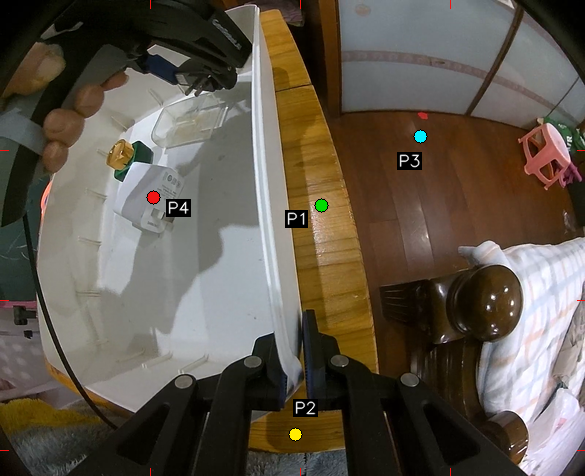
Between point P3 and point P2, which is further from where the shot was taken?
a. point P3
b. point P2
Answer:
a
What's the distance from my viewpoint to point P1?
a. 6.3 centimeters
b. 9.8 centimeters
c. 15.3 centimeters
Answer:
c
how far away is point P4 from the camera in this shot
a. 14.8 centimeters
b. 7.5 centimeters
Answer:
a
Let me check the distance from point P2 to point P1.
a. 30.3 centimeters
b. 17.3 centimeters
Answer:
b
